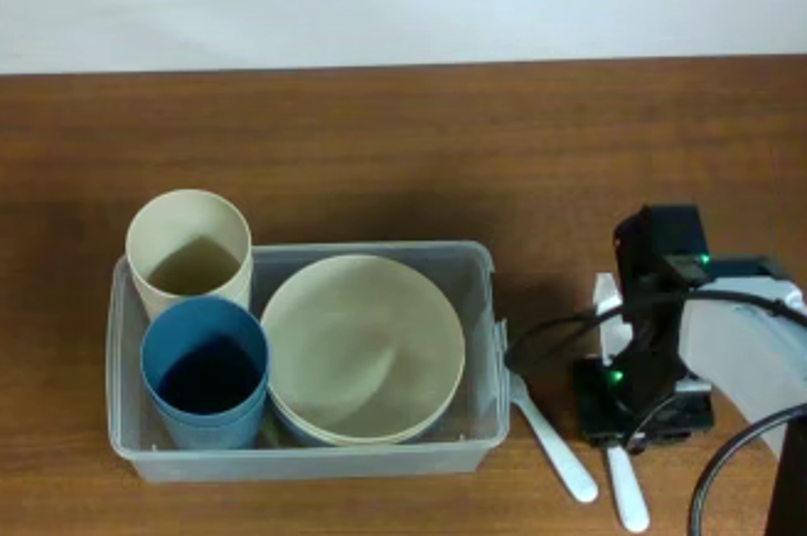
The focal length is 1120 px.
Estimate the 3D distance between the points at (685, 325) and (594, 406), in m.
0.181
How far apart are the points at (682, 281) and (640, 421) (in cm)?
18.5
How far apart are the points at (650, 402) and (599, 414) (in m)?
0.055
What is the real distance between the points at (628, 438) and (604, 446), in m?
0.022
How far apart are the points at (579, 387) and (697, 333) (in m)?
0.199
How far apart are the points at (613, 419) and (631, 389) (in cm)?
4.5
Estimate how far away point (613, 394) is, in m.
0.852
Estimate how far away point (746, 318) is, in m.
0.635
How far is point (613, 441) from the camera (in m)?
0.870
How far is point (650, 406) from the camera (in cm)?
82.5
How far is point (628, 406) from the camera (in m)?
0.841
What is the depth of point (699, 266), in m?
0.702
